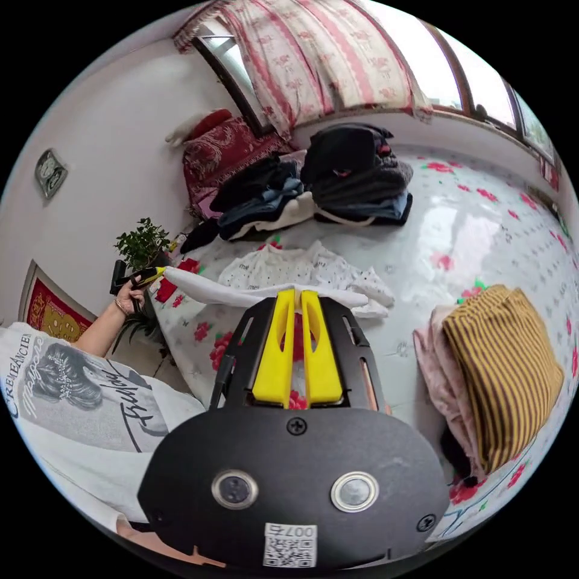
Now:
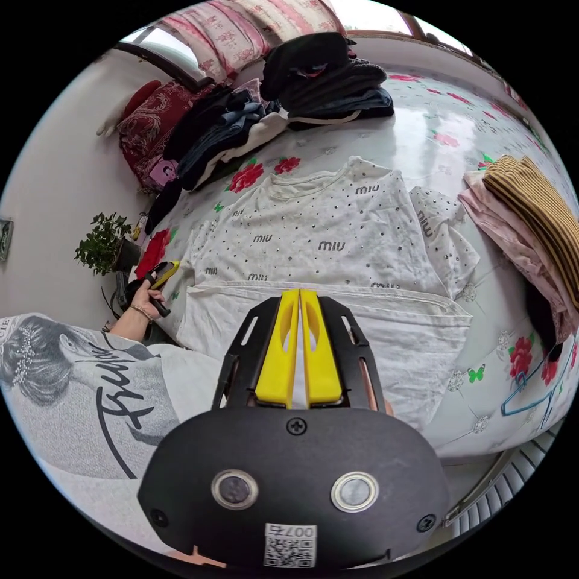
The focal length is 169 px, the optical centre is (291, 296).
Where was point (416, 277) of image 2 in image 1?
hidden
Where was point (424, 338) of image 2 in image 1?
hidden
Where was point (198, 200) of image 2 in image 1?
[229, 251]
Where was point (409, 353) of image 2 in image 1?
hidden
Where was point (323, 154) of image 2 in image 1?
[326, 258]
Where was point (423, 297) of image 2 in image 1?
hidden
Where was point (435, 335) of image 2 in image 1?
hidden
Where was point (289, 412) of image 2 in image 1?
on the gripper
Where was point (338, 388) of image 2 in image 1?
on the gripper
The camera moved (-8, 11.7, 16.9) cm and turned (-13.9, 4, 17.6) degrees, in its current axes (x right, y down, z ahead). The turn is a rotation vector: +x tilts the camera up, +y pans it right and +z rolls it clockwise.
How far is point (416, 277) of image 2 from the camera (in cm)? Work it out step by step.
Same point in image 1: hidden, so can't triangulate
Estimated depth ≈ 24.9 cm
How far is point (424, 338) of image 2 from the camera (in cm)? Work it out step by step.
Same point in image 1: hidden, so can't triangulate
Estimated depth ≈ 22.6 cm
